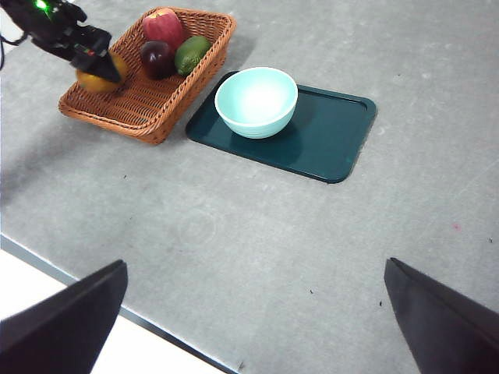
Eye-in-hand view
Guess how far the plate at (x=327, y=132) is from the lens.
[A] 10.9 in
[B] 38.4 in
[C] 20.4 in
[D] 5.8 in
C
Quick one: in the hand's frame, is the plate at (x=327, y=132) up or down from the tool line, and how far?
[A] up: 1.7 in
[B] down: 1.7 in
B
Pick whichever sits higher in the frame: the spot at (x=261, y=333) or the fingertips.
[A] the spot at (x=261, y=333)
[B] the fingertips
B
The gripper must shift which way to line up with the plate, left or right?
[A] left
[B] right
B
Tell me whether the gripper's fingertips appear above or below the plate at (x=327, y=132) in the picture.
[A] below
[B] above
A
